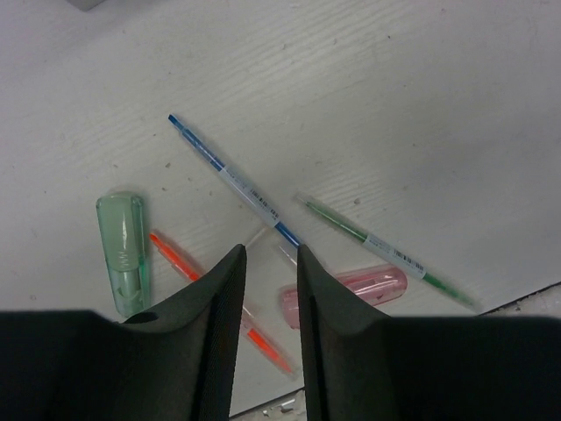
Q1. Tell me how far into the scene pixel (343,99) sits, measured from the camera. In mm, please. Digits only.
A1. 209

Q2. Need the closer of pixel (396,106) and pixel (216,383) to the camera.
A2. pixel (216,383)

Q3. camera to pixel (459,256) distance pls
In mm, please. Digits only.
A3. 233

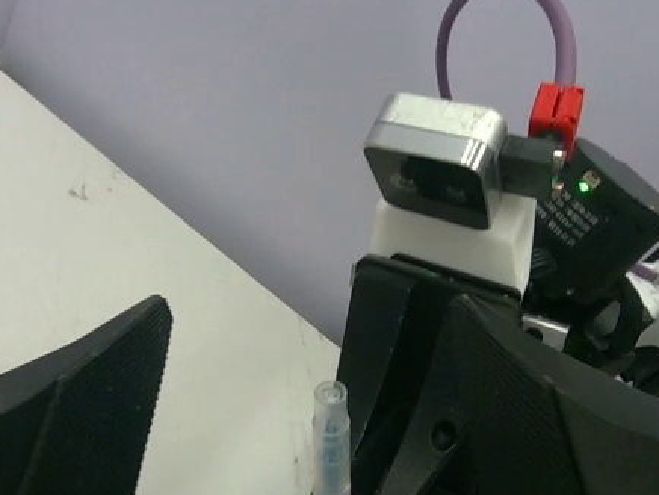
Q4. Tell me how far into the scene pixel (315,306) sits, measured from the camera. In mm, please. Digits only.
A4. 846

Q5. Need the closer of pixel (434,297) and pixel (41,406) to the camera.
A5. pixel (41,406)

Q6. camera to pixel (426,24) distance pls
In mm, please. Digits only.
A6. 663

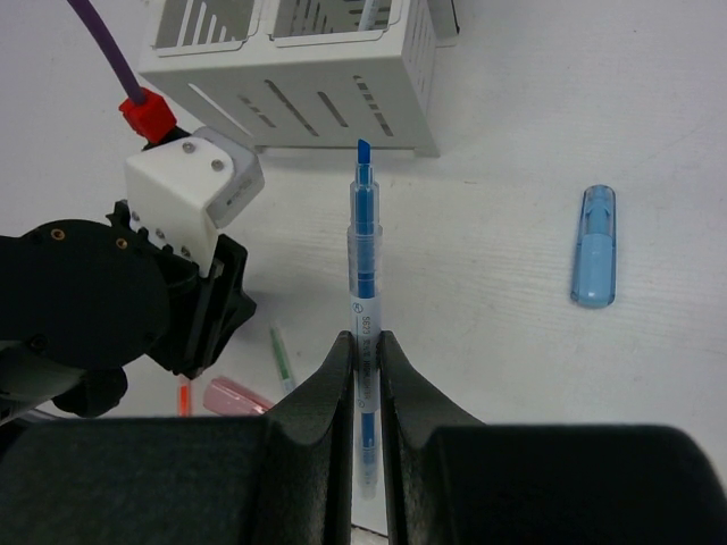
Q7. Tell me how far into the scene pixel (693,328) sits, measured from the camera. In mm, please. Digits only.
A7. 288

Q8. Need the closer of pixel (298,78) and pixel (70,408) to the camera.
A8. pixel (70,408)

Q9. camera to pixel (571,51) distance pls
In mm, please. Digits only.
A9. 342

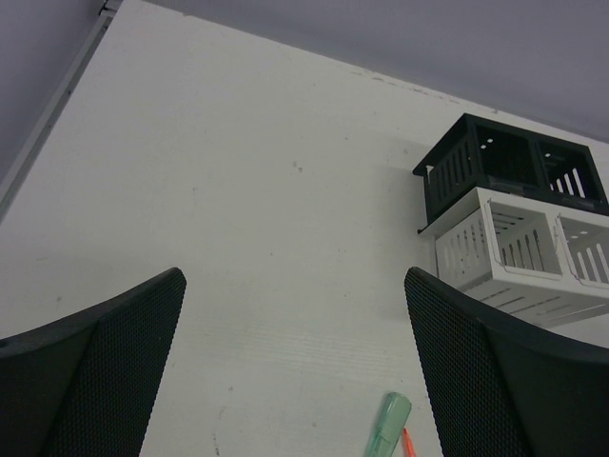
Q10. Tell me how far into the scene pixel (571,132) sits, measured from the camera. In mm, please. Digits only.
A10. 716

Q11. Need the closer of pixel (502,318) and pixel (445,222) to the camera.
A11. pixel (502,318)

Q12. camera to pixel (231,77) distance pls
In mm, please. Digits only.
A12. 549

